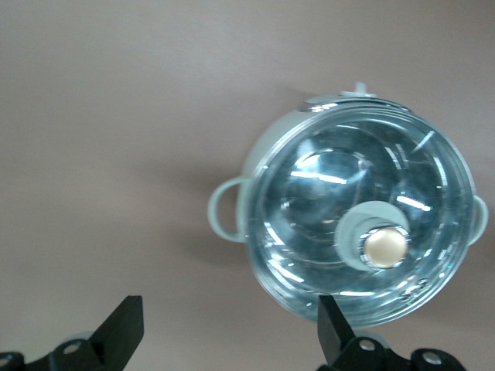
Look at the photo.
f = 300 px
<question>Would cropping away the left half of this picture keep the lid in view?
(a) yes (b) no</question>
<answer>a</answer>
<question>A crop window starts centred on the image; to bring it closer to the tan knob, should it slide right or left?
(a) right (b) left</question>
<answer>a</answer>
